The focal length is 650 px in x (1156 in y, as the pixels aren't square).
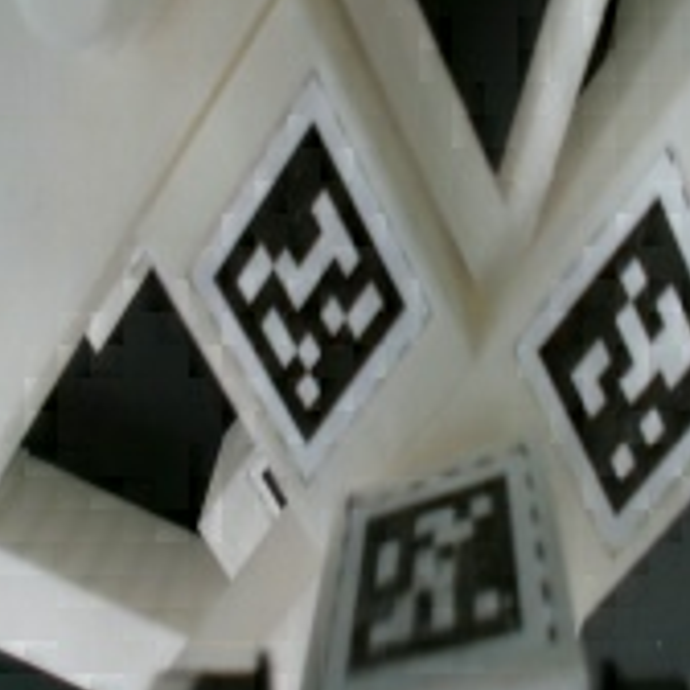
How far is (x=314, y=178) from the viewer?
9.6cm

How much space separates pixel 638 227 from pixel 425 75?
0.03 m

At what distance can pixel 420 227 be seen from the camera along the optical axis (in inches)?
3.90

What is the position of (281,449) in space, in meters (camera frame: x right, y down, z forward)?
(-0.010, 0.010, 0.106)

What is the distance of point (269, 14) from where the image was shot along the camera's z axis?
0.09 meters

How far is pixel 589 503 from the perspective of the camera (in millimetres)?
102

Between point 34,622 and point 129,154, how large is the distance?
0.397ft

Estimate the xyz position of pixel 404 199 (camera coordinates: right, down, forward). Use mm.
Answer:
(9, -12, 98)

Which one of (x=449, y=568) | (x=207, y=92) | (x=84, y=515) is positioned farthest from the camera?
(x=84, y=515)

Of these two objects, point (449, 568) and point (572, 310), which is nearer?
point (449, 568)

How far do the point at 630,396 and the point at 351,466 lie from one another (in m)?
0.04

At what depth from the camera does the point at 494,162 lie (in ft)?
0.60

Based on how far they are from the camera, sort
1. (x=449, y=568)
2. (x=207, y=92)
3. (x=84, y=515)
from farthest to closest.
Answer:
(x=84, y=515) → (x=207, y=92) → (x=449, y=568)

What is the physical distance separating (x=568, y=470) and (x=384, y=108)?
0.143 ft

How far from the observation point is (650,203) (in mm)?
92

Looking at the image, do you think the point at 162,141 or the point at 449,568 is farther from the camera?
the point at 162,141

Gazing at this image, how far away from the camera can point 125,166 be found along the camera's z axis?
0.322 feet

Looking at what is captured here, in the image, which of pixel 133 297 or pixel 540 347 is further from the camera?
pixel 133 297

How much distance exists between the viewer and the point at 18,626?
18.9 cm

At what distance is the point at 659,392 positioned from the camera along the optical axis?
0.10 metres

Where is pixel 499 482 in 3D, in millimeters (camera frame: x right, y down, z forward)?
(19, 10, 81)

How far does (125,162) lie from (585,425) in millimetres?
73

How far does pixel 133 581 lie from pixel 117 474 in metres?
0.03
